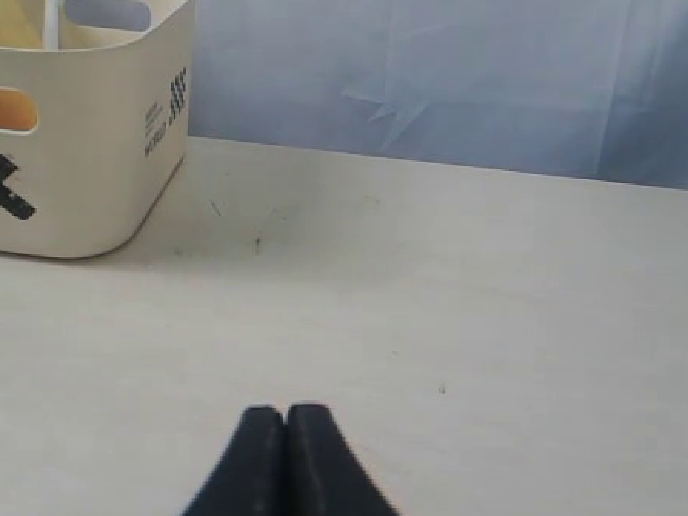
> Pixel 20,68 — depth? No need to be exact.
Looks like 409 millimetres.
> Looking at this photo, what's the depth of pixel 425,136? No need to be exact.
Roughly 821 millimetres.
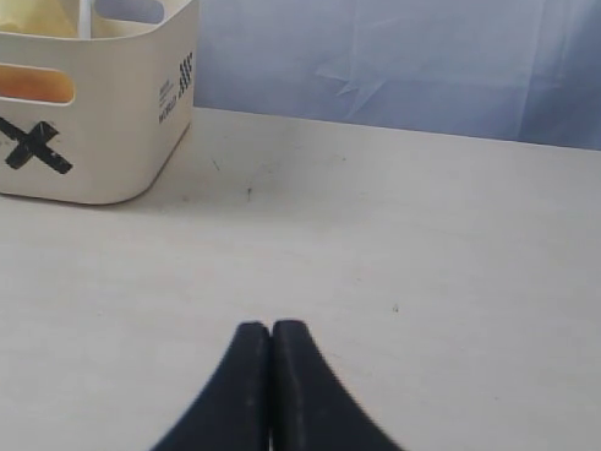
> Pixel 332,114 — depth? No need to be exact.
Looks like 827 millimetres.
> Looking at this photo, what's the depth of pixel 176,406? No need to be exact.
Roughly 336 millimetres.
